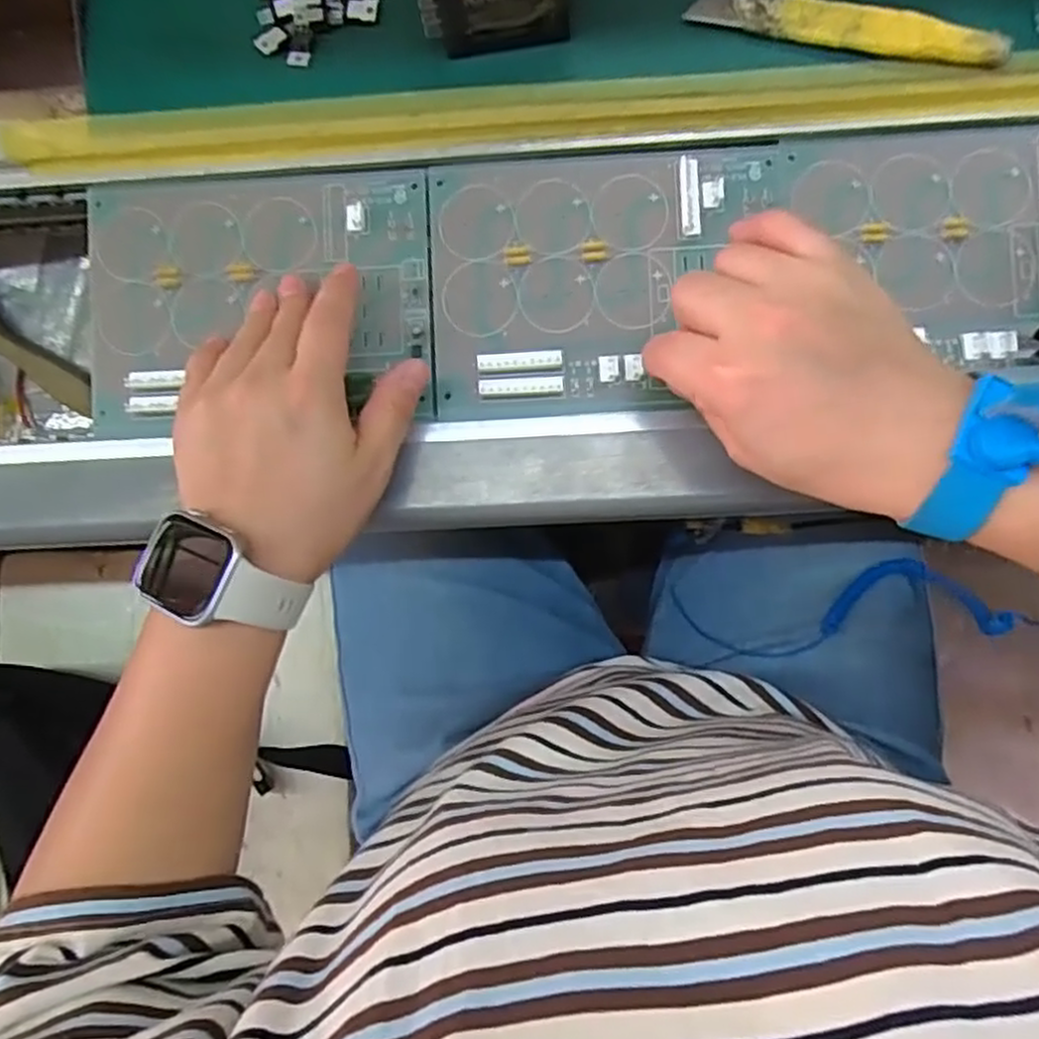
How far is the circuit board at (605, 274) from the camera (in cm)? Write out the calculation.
Edge pixels: (428, 200), (774, 200)
Physical size ≈ 16.3 cm
Size in pixels = 774 - 428 = 346 px
Focal length ≈ 740 px
Depth = focal length × physical size / size in pixels = 740 × 16.3 / 346 = 34.9 cm
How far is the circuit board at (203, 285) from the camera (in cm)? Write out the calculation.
Edge pixels: (88, 302), (430, 302)
Physical size ≈ 16.5 cm
Size in pixels = 430 - 88 = 342 px
Depth = focal length × physical size / size in pixels = 740 × 16.5 / 342 = 35.7 cm
